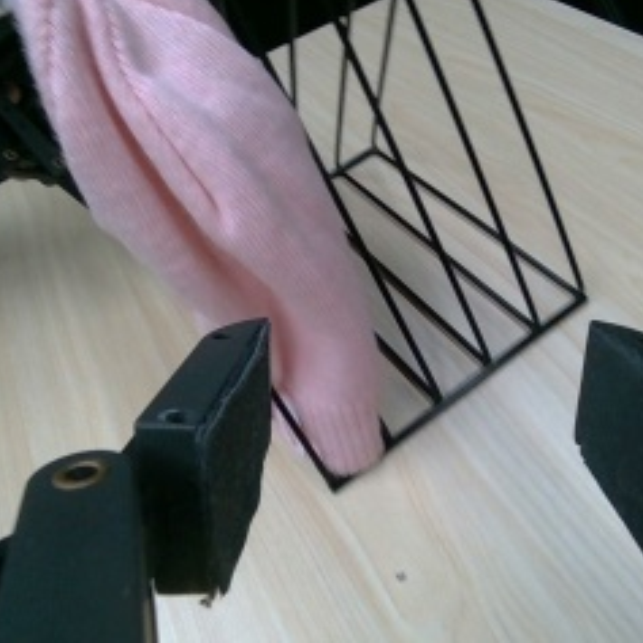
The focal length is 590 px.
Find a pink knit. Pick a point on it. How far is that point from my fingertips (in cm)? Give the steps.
Where the fingertips would meet: at (414, 351), depth: about 11.2 cm
Pink knit: at (174, 120), depth: about 17.4 cm
Forward = object depth - fingertip depth = 17.4 - 11.2 = 6.2 cm
Right of the fingertips: about -6.6 cm
Down from the fingertips: about -6.5 cm
Total distance = sqrt(forward^2 + right^2 + down^2) = sqrt(6.2^2 + (-6.6)^2 + (-6.5)^2) = 11.1 cm
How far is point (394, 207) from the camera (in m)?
0.38
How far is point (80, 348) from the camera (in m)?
0.35
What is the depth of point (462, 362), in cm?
29.7
